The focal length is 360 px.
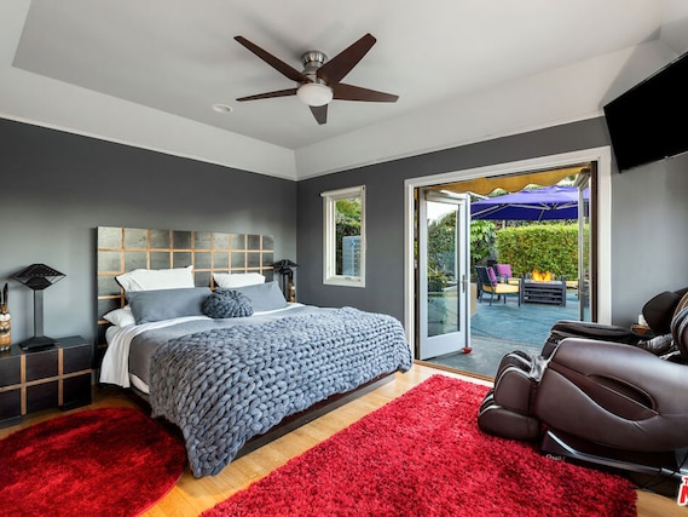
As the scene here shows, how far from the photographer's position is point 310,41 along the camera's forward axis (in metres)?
2.56

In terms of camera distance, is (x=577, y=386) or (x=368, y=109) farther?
(x=368, y=109)

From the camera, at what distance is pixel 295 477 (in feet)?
6.37

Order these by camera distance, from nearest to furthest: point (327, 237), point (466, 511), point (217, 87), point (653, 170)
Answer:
1. point (466, 511)
2. point (653, 170)
3. point (217, 87)
4. point (327, 237)

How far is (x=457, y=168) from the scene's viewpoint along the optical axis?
3767mm

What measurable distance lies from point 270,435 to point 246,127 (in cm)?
338

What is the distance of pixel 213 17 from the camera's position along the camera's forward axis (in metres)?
2.32

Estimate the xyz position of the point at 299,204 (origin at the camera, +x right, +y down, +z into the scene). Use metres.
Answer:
(-0.68, -0.83, 5.42)

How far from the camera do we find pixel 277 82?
10.5 ft

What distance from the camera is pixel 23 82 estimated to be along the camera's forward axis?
117 inches

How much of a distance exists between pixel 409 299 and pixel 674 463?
2601 mm

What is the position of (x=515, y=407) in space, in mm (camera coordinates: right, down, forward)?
(1105, 957, 2273)

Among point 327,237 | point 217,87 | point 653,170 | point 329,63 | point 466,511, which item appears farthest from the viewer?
point 327,237

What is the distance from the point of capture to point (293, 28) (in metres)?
2.42

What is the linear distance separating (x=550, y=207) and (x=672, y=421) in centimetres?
609

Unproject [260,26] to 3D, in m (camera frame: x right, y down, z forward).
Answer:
(-0.56, -1.56, 2.40)

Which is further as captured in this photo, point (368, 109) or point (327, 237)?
point (327, 237)

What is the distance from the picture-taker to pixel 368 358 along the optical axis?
2.95 metres

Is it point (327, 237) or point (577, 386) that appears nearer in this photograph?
point (577, 386)

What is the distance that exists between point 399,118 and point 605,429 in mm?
3322

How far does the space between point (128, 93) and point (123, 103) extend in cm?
19

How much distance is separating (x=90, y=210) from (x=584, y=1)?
14.2 ft

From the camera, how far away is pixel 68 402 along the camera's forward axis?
2902 mm
